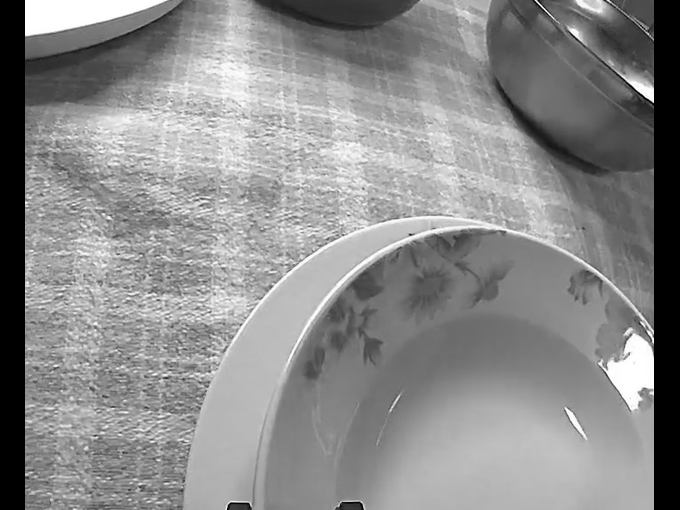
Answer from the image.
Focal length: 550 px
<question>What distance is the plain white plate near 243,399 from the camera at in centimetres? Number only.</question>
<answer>13.0</answer>
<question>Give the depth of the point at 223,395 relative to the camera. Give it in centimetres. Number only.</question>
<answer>12.9</answer>
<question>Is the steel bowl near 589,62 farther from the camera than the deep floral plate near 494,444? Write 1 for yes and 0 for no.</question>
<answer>1</answer>
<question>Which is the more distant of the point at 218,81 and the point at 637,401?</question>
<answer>point at 218,81</answer>
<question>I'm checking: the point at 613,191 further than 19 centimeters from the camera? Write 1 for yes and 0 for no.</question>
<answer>1</answer>
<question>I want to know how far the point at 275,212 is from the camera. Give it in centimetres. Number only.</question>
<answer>20.0</answer>
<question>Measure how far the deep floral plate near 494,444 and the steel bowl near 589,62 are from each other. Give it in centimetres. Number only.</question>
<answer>17.5</answer>
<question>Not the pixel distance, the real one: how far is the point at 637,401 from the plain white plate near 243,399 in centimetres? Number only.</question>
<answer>14.8</answer>
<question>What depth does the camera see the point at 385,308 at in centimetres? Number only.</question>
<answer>15.2</answer>
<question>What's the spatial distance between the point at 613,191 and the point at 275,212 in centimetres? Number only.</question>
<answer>21.6</answer>
